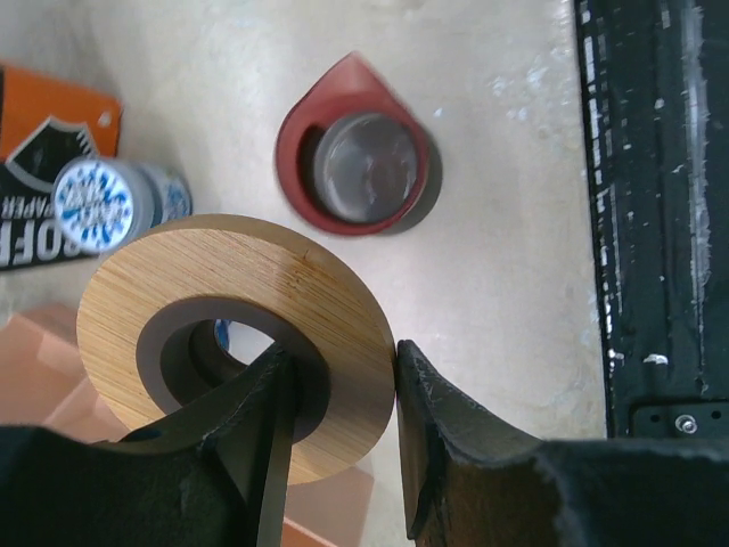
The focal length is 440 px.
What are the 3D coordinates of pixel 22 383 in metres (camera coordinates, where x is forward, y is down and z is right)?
(0.371, 0.090, -0.295)

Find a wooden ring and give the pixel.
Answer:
(330,285)

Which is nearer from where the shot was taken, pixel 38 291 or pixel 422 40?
pixel 422 40

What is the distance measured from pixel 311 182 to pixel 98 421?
0.295 m

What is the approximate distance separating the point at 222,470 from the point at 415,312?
0.940 feet

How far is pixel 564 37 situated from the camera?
0.300 m

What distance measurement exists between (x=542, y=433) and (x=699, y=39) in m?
0.295

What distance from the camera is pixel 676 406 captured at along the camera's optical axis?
32.7 cm

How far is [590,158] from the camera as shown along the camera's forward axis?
12.15 inches

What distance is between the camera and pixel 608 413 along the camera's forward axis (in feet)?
1.107

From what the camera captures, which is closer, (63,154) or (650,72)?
(650,72)

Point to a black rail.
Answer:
[655,205]

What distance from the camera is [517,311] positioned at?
0.336 meters

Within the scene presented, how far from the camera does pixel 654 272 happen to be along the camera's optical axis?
0.313m

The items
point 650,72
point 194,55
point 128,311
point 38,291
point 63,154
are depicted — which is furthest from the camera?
point 38,291

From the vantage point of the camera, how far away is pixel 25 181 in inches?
11.56

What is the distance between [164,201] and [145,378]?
0.713 ft

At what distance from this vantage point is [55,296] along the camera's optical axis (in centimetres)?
39.3

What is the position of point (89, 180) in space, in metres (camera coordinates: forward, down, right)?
(0.293, -0.065, -0.188)
